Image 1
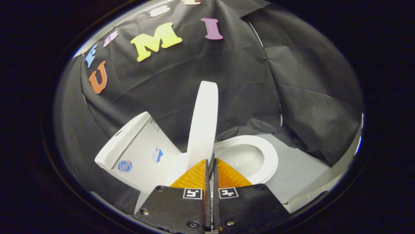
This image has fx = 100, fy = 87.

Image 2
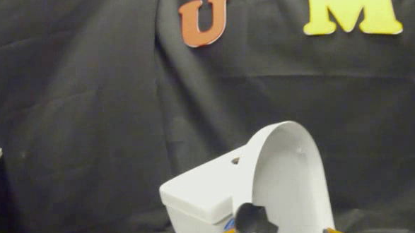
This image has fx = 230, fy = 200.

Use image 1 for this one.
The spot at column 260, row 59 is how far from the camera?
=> Roughly 643 mm
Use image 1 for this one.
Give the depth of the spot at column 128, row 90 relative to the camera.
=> Roughly 658 mm
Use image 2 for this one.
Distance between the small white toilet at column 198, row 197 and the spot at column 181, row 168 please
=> Roughly 1043 mm
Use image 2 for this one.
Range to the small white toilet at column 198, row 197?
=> Roughly 318 mm
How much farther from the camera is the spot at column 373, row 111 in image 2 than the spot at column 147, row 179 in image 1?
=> 476 mm
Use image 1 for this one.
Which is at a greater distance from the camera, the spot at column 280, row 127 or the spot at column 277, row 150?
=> The spot at column 280, row 127
